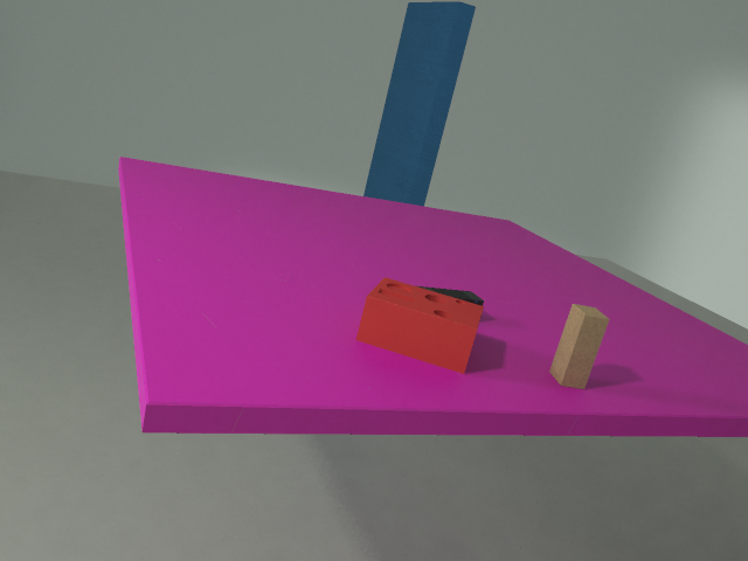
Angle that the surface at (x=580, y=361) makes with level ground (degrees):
90
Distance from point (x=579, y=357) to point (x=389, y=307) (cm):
23.0
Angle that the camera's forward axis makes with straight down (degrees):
73
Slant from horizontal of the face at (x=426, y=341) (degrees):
90
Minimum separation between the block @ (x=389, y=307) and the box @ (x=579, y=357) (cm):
9.9
